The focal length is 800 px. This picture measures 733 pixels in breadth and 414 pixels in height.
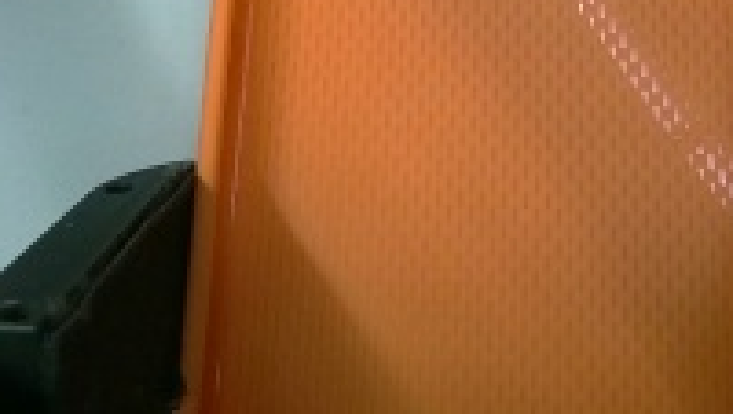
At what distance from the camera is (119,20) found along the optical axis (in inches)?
4.62

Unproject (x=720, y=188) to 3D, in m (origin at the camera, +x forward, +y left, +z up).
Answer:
(0.088, -0.040, 0.002)

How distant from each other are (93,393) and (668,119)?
2.60 inches

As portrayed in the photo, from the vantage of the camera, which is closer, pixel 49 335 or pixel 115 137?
pixel 49 335

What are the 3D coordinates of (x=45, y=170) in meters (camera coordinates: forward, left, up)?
(0.115, 0.045, 0.005)

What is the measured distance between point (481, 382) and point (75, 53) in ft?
0.25

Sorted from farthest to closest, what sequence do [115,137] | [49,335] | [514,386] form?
[115,137], [514,386], [49,335]

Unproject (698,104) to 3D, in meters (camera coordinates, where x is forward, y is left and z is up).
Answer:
(0.089, -0.038, 0.012)

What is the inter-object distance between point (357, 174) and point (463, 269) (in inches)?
0.64

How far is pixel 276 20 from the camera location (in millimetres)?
95

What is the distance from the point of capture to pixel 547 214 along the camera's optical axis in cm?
8.9

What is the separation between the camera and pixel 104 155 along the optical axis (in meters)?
0.11

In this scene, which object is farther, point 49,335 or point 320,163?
point 320,163

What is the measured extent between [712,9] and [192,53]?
70 millimetres

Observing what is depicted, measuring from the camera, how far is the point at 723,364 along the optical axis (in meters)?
0.09

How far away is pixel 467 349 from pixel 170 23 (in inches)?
2.54

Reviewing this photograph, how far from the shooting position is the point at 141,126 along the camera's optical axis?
11.4cm

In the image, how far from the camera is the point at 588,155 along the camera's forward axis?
89 millimetres

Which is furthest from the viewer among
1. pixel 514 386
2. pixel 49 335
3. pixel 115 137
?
pixel 115 137

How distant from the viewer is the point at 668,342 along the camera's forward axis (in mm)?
86

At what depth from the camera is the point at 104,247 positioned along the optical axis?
0.07 m
